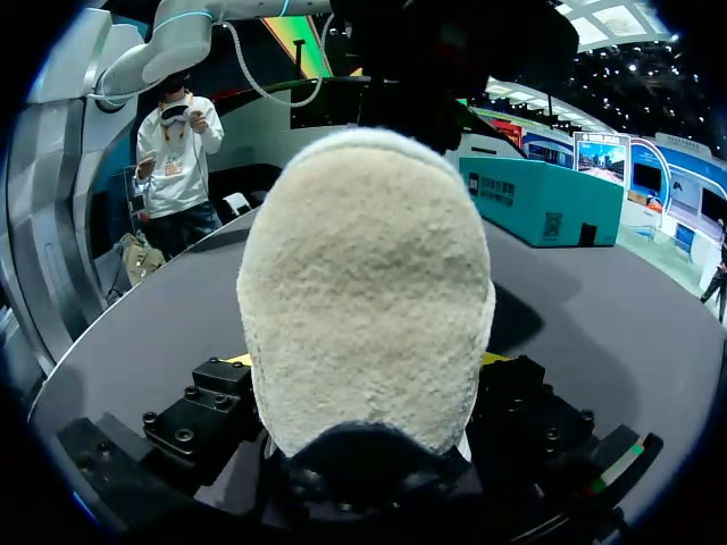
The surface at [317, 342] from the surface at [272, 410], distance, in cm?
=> 2.8 cm
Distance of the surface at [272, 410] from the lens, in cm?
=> 5.2 cm
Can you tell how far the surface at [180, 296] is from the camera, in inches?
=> 8.6 in
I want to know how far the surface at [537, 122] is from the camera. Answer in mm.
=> 3816 mm
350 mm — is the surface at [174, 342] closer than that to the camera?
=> yes
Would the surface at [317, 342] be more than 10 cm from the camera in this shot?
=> no
